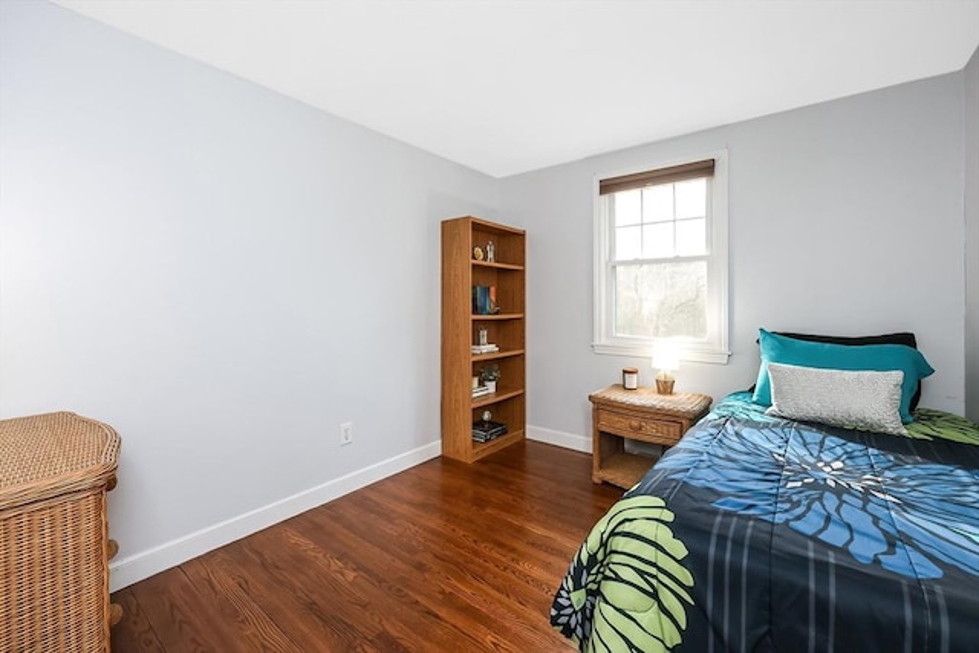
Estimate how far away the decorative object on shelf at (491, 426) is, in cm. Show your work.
Opposite edges: (495, 419), (475, 442)
Actual size ~ 24.5 cm
Size in the image = sqrt((495 - 475)**2 + (442 - 419)**2) = 30 px
Focal length ~ 410 px
Depth = focal length * actual size / size in the image = 410 * 24.5 / 30 = 334.8 cm
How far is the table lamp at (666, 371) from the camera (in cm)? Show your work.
Opposite edges: (666, 340), (666, 395)
Actual size ~ 37.6 cm
Size in the image = 395 - 340 = 55 px
Depth = focal length * actual size / size in the image = 410 * 37.6 / 55 = 280.3 cm
